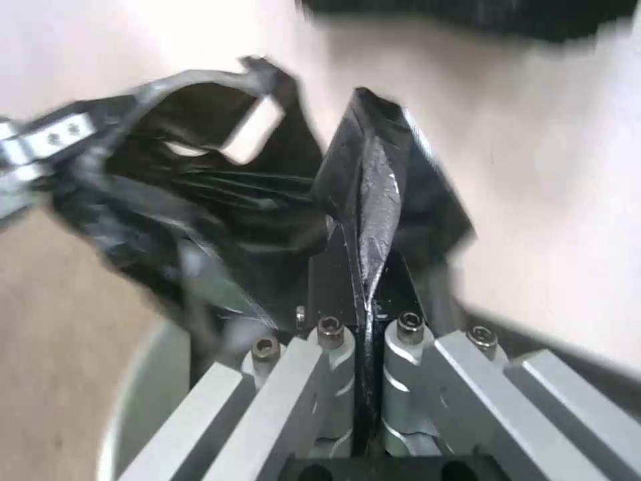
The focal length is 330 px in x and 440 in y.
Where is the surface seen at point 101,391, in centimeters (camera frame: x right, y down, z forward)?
(-33.7, 17.2, 49.1)

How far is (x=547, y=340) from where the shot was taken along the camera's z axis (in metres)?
0.46

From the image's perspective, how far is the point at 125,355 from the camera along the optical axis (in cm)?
53.2

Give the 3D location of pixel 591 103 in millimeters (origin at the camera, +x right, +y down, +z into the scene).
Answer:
(268, -102, 317)

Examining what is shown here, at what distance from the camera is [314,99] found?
47.1 cm

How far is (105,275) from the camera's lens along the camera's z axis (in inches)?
25.21

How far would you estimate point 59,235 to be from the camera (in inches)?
27.06

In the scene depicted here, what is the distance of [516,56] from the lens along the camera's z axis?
33.8 cm

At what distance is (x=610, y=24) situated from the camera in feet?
0.86

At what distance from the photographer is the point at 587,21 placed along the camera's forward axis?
0.866 ft

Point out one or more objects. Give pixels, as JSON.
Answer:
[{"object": "bag", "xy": [378, 194]}]
